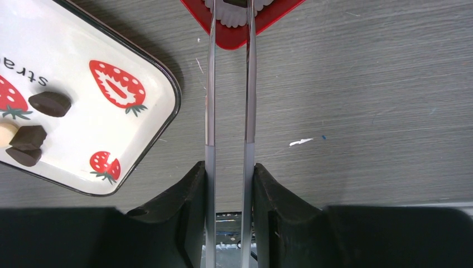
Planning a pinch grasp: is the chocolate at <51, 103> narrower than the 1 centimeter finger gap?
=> no
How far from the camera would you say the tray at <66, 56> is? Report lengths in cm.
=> 22.5 centimeters
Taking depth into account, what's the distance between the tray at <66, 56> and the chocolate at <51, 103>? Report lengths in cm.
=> 5.3 centimeters
